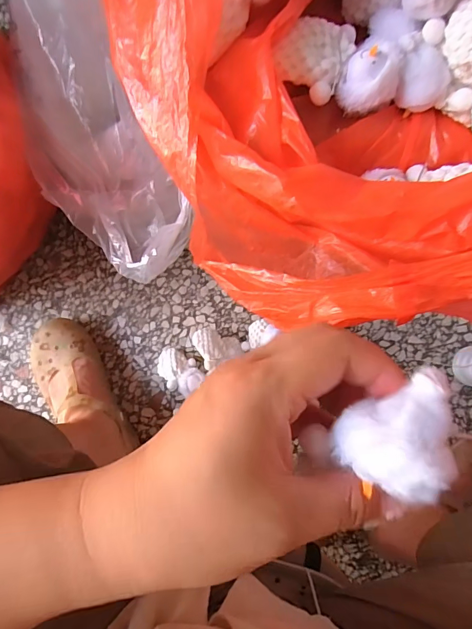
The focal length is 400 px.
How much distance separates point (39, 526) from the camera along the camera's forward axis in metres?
0.130

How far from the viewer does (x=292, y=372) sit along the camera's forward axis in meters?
0.136

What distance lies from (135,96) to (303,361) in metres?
0.189

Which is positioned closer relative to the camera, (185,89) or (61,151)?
(185,89)

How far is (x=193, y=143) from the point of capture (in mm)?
222

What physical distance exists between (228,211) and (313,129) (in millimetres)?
85

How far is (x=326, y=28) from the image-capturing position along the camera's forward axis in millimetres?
244

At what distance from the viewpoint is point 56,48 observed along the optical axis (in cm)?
41.0

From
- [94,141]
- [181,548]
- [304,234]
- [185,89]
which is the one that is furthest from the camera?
[94,141]

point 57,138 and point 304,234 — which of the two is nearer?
point 304,234

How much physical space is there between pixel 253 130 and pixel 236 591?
12.80 inches

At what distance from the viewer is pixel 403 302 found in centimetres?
17.3

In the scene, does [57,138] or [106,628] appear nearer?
[106,628]

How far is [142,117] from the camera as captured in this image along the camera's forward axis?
23.2cm

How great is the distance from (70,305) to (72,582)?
1.722 feet

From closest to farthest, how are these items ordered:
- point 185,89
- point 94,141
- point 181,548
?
point 181,548
point 185,89
point 94,141

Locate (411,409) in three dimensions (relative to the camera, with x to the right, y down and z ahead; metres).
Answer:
(0.058, 0.032, 0.132)

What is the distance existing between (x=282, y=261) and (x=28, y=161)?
0.333m

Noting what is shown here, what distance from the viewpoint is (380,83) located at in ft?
0.780

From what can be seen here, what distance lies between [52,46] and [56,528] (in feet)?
1.523

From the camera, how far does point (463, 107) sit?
245 millimetres

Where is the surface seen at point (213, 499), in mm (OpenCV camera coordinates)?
(-7, 57, 122)

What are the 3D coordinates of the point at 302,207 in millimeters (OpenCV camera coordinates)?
(36, -58, 215)
